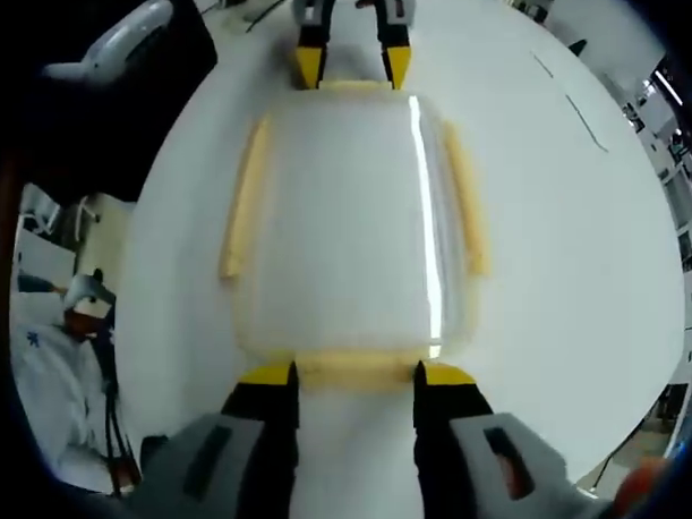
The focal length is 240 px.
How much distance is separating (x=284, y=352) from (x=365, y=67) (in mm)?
263

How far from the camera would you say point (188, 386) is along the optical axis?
120 mm

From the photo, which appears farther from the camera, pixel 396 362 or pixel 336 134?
pixel 336 134

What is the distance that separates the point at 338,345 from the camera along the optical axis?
12.5 cm

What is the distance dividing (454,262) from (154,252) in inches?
8.56

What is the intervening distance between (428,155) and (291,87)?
14.4 cm

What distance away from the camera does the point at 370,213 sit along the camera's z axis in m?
0.14

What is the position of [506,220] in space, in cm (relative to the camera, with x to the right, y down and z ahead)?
(11.5, -2.8, 14.2)

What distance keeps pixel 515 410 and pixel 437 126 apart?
8.83 inches

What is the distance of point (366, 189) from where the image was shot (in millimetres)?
147

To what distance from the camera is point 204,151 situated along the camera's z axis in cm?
16.4

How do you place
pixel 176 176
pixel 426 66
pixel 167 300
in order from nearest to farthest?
1. pixel 167 300
2. pixel 176 176
3. pixel 426 66

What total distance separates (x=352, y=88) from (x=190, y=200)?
0.537 ft

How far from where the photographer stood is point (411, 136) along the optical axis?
15.8 cm

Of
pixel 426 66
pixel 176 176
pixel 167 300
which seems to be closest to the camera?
pixel 167 300

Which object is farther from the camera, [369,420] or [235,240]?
[235,240]

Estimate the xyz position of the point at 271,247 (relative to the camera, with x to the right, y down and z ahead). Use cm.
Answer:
(-4.5, -0.7, 13.9)

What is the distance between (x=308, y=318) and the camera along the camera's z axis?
129mm

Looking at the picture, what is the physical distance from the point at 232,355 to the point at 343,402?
7.2 cm

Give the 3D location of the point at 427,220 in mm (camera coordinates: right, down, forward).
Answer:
(51, -24, 141)

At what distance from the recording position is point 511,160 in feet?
0.51

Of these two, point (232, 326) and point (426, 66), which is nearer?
point (232, 326)

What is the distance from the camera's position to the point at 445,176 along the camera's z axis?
147mm
